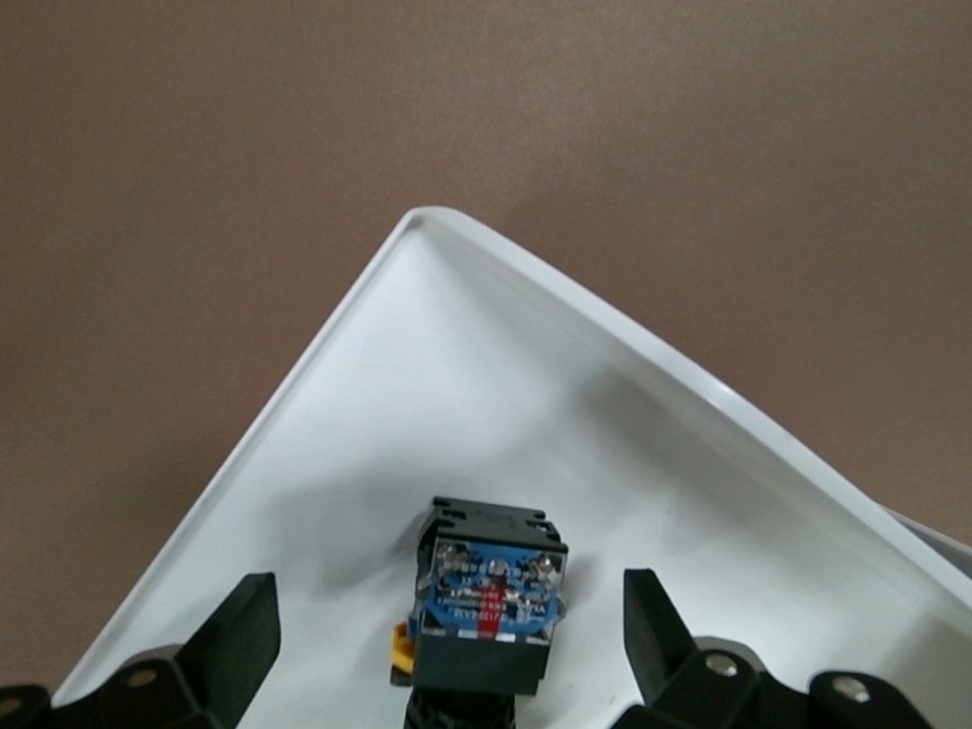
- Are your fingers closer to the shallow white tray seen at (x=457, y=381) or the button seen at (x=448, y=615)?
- closer: the button
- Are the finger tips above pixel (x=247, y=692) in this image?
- yes
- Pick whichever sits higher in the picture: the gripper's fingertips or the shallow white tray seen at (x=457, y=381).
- the shallow white tray seen at (x=457, y=381)
